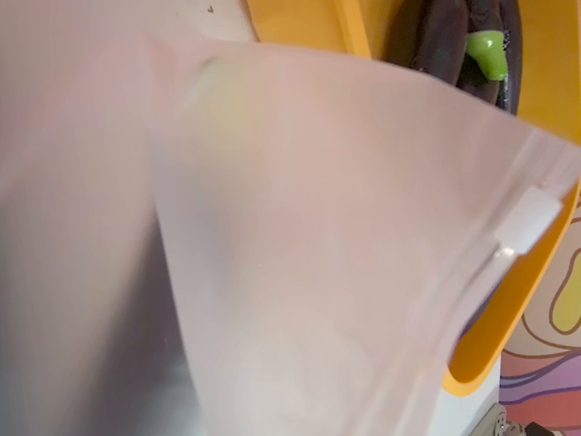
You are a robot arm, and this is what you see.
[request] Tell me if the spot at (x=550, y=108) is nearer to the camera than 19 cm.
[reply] no
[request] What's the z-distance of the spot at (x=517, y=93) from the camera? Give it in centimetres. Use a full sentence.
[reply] The camera sees the spot at (x=517, y=93) at a depth of 36.5 cm.
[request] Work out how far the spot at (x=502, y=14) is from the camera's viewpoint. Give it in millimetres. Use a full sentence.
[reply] In camera coordinates, the spot at (x=502, y=14) has a depth of 336 mm.
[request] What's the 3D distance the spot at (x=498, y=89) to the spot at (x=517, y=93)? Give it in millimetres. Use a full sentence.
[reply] The estimated distance from the spot at (x=517, y=93) to the spot at (x=498, y=89) is 33 mm.
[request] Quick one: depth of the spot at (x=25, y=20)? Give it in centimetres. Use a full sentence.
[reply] Seen from the camera, the spot at (x=25, y=20) lies at a depth of 15.2 cm.
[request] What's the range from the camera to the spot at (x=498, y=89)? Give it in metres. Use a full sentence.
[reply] From the lens, the spot at (x=498, y=89) is about 0.342 m away.
